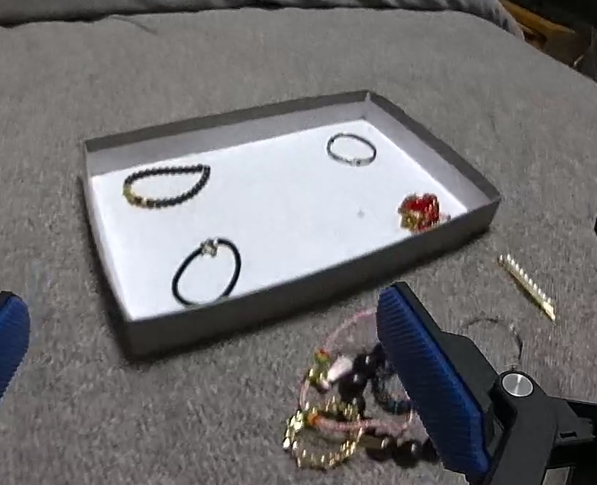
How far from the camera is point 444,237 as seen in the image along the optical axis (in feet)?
1.046

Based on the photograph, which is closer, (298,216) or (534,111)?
(298,216)

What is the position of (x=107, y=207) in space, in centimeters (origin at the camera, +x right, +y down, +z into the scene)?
(-14.6, -2.5, 32.4)

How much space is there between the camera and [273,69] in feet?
1.785

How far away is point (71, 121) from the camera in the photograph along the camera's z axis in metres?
0.401

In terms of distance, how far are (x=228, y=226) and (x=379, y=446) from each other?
0.191 m

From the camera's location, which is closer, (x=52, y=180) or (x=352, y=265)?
(x=352, y=265)

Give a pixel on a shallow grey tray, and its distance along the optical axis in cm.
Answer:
(301,301), 27.3 cm

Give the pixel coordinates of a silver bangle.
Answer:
[350,150]

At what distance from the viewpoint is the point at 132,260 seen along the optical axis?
290 mm

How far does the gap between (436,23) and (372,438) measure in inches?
32.98

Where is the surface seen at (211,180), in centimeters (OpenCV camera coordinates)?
(-7.1, -5.0, 36.4)

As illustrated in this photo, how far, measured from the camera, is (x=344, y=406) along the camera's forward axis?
22.7cm

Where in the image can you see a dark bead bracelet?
(166, 184)

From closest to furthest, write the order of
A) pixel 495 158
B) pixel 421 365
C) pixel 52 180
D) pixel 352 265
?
1. pixel 421 365
2. pixel 352 265
3. pixel 52 180
4. pixel 495 158

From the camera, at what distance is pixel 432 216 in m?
0.345

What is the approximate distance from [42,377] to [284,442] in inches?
5.28

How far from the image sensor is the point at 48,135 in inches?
14.79

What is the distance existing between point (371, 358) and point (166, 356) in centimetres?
11.6

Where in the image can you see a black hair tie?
[207, 272]

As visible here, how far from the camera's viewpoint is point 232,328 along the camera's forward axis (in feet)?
0.846
